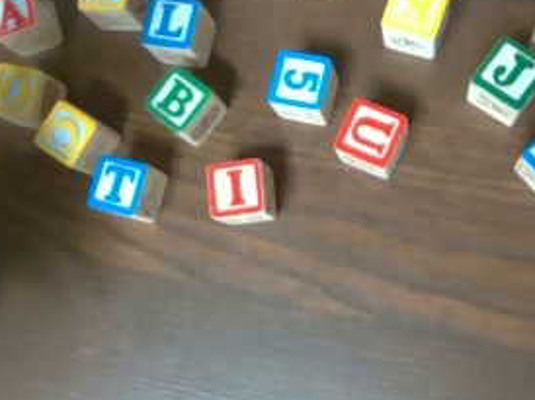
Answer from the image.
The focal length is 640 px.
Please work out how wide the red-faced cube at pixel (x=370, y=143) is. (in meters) 0.033
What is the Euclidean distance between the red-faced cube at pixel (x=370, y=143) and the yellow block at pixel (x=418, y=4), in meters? 0.078
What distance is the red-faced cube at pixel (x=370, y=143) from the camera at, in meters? 0.328
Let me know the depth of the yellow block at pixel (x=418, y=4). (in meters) 0.333
